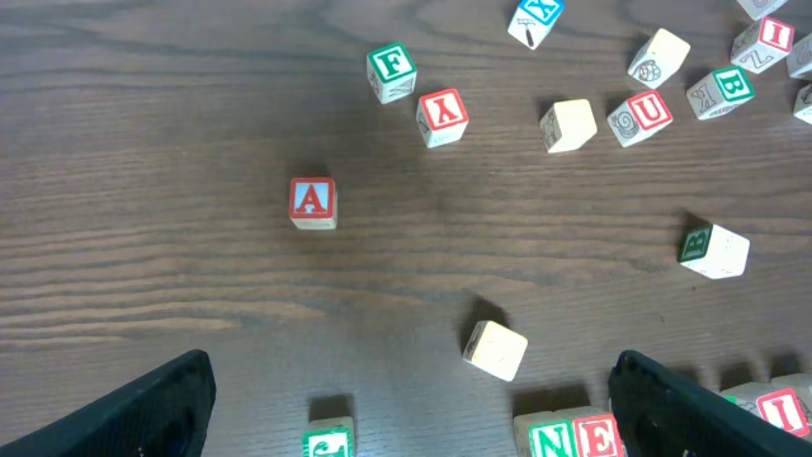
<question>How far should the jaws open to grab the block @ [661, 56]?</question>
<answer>In reality, the block @ [661, 56] is 34mm wide.</answer>
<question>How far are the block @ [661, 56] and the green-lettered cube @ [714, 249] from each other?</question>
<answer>As the crow flies, the block @ [661, 56] to the green-lettered cube @ [714, 249] is 165mm.</answer>
